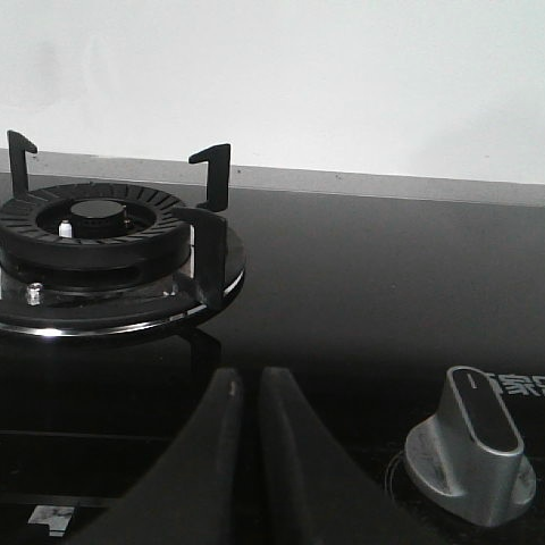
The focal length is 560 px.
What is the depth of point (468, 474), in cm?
18.0
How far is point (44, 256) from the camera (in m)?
0.286
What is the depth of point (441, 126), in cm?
57.3
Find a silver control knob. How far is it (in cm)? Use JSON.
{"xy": [466, 462], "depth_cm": 18.1}
